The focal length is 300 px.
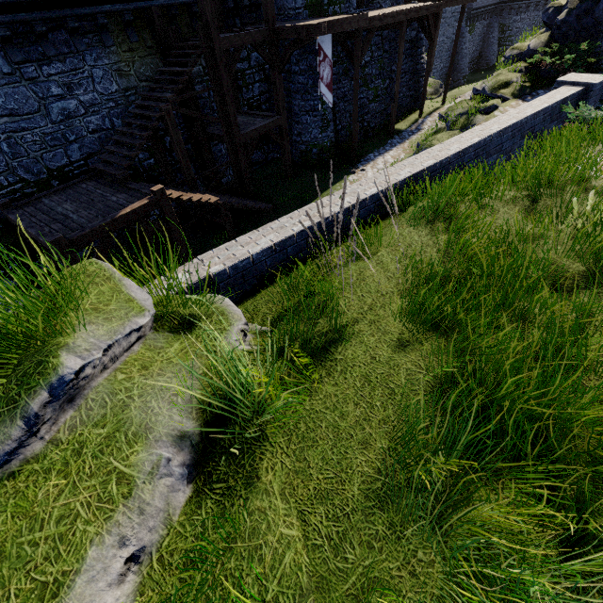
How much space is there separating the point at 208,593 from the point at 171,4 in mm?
16983

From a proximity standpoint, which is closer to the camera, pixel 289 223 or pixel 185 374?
pixel 185 374

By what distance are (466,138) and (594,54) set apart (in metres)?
14.8

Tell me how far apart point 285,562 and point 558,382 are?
2.12 m

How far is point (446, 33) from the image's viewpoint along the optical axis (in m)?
30.2

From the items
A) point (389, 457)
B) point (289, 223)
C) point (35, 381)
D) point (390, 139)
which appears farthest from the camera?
point (390, 139)

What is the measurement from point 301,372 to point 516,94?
62.1 ft

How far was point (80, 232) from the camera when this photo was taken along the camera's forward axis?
7.77m

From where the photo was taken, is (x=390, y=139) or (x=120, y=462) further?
(x=390, y=139)

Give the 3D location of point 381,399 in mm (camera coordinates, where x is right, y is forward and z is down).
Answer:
(635, 2406, 778)

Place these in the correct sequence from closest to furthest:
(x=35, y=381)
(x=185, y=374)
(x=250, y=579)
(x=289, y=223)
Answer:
(x=250, y=579) → (x=35, y=381) → (x=185, y=374) → (x=289, y=223)

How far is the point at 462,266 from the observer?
328cm

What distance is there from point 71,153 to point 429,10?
62.7 feet

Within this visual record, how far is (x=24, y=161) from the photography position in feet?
33.8

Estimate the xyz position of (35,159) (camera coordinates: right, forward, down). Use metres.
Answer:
(-9.26, 10.49, -4.93)

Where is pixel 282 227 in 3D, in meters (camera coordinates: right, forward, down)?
(-0.29, 4.47, -1.10)

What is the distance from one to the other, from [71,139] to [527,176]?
1411 centimetres

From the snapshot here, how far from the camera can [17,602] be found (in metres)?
1.37

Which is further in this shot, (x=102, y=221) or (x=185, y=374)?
(x=102, y=221)

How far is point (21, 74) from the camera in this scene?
9.49 metres

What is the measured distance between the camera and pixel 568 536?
5.63 ft

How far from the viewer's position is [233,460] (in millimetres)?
2102

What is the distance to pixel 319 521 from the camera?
6.15 feet
